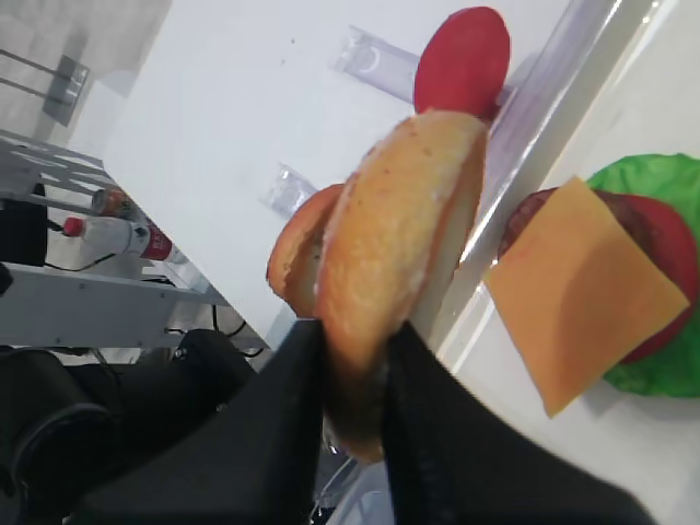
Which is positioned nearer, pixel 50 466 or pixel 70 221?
pixel 50 466

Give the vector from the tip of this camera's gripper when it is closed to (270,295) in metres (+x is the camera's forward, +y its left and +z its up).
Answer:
(0.330, 0.069, -0.017)

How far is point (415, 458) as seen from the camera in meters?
0.074

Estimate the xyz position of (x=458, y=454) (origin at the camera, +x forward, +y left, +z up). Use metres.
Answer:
(0.068, -0.013, -0.026)

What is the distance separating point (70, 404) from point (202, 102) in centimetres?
32.7

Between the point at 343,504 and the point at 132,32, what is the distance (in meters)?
2.624

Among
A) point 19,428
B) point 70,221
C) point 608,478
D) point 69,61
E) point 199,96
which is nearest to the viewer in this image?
point 608,478

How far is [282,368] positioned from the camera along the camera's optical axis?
3.71 inches

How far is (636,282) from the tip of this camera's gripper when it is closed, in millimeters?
163

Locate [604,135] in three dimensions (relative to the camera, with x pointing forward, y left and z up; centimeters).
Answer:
(31.5, -14.7, 6.5)

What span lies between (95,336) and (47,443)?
72.1 centimetres

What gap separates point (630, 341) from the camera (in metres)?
0.226

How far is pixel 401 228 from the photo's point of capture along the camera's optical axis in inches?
4.03

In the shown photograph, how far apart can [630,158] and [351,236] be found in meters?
0.227

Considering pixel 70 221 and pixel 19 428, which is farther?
pixel 70 221

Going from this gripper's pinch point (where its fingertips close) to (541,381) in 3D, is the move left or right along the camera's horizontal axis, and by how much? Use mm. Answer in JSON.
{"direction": "right", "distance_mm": 93}

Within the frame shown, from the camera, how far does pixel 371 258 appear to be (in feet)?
0.338

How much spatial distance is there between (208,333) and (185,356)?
2.7 cm

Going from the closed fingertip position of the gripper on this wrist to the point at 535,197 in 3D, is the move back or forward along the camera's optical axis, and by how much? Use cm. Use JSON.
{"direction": "forward", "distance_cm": 17.7}

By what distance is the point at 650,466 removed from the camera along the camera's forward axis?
27.0 centimetres

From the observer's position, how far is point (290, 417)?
7.8 cm

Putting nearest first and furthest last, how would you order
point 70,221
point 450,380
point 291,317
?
point 450,380, point 291,317, point 70,221

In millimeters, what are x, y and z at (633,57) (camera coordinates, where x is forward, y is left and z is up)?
(312, -163, 109)

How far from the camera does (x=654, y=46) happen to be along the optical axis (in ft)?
1.005

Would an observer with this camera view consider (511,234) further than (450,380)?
Yes

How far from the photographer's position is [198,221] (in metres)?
0.525
